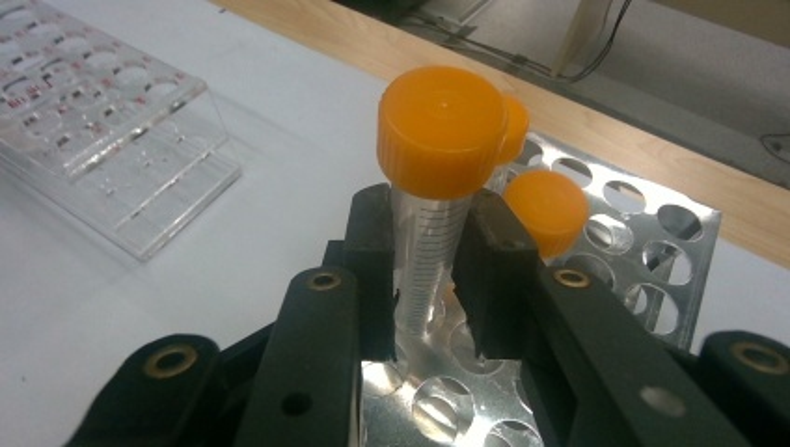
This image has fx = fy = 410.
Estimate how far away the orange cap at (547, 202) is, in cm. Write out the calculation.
Real size ≈ 2.1 cm
Opposite edges: (528, 172), (573, 242)
Size in the image = √((573 − 528)² + (242 − 172)²) = 83 px
Depth = focal length × real size / size in the image = 410 × 2.1 / 83 = 10.4 cm
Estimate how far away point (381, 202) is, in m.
0.09
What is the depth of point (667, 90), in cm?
148.2
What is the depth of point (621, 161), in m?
0.32
